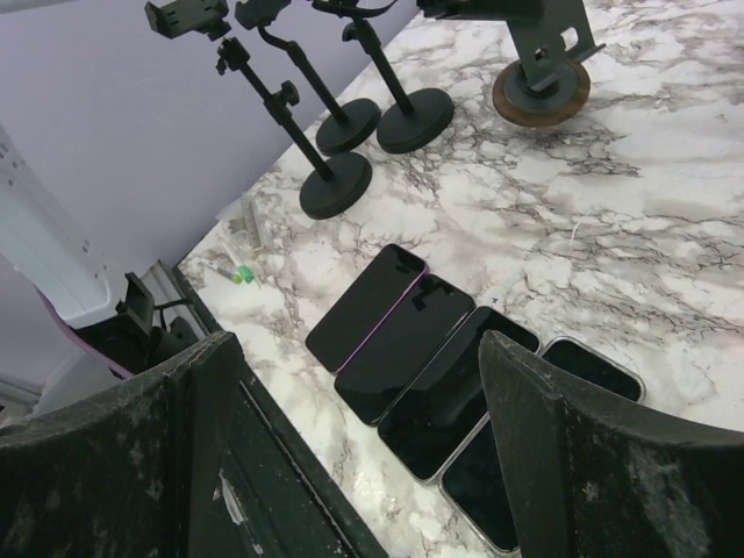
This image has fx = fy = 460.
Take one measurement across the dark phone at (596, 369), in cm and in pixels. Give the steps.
True size ≈ 6.7 cm
Endpoints: (550, 346), (640, 391)
Size in pixels = √((640 − 550)² + (391 − 346)²) = 101 px
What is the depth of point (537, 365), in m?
0.11
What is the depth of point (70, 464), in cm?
6.6
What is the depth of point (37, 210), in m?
0.38
